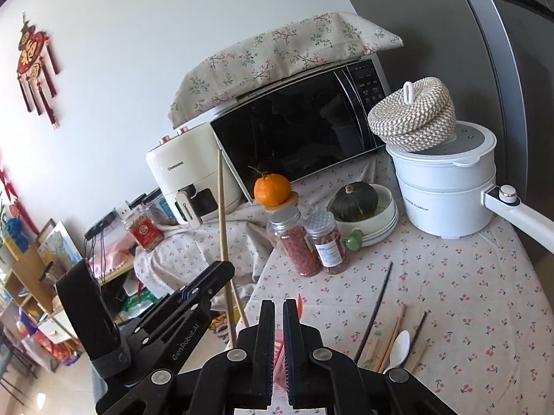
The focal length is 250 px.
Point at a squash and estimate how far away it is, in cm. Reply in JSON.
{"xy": [354, 202], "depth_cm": 47.7}
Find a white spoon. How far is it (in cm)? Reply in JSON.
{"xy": [403, 342], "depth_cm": 30.2}
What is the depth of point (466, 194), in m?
0.324
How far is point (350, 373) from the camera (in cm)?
6.9
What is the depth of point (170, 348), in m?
0.140
